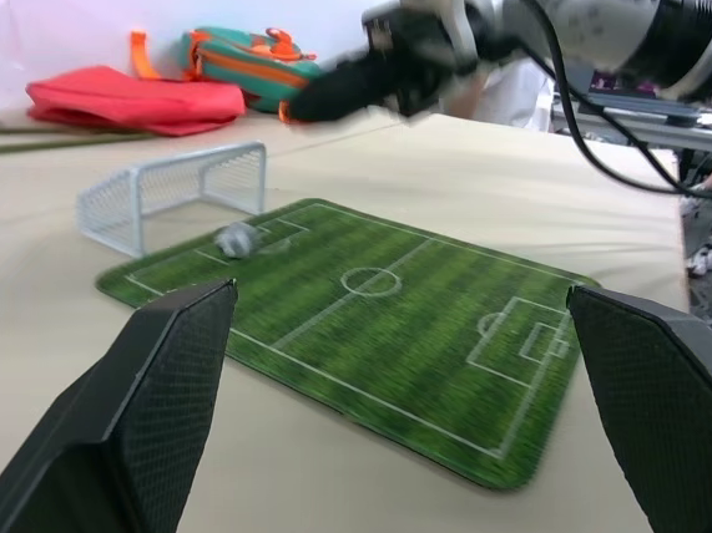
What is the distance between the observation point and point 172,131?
57.8 cm

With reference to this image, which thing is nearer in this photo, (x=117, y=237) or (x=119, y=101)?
(x=117, y=237)

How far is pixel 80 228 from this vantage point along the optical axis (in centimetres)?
31.8

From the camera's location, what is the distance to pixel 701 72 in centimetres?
30.1

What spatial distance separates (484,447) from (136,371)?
13.8 cm

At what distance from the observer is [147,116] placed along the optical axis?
0.559 metres

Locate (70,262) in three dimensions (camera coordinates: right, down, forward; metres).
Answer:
(-0.161, -0.002, 0.280)

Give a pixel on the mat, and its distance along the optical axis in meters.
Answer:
(380, 330), 0.233 meters

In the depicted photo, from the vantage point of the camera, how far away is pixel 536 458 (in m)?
0.167

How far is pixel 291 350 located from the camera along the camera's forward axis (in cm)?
21.4

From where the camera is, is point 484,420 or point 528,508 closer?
point 528,508

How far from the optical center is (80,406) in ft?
0.197

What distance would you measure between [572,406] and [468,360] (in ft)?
0.151

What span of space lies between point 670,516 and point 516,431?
0.370 feet

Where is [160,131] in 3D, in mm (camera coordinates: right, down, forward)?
(-227, -157, 573)

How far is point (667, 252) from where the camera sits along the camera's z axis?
1.195ft

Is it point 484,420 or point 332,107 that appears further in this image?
point 332,107

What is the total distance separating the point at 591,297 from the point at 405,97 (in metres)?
0.247
